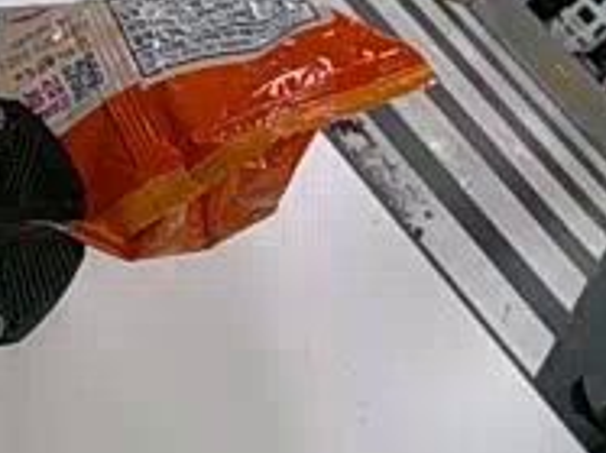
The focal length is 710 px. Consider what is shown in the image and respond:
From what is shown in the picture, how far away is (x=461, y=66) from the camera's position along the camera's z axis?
4.67 meters

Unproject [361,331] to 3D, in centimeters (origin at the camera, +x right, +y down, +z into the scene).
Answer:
(4.0, 7.3, 48.9)

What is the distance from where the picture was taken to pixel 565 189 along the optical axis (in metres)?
4.41

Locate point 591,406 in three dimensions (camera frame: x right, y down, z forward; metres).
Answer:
(1.032, 0.645, 2.523)

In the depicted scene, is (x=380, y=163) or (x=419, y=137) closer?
(x=380, y=163)

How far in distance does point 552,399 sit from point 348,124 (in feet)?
4.11

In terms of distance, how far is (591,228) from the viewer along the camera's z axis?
4186 mm

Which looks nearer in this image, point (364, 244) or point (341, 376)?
point (341, 376)

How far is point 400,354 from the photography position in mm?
501

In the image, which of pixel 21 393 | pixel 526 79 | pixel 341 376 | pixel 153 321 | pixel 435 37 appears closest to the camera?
pixel 21 393

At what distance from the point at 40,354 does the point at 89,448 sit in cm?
4.8

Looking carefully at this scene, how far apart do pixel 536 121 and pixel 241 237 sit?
501.5cm

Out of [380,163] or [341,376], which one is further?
[380,163]

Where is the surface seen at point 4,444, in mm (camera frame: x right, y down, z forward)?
(-120, 88, 282)

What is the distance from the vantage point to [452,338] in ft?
1.85

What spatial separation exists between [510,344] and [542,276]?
0.75 m

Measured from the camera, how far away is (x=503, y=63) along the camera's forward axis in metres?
5.71

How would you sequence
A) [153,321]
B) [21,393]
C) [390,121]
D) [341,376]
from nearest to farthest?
[21,393] < [153,321] < [341,376] < [390,121]

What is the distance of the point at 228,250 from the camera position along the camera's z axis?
450 mm

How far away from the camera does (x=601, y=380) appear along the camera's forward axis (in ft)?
9.17

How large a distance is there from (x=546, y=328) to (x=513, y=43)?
177.05 inches

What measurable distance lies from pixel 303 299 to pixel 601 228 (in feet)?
14.07

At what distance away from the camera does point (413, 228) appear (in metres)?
2.55
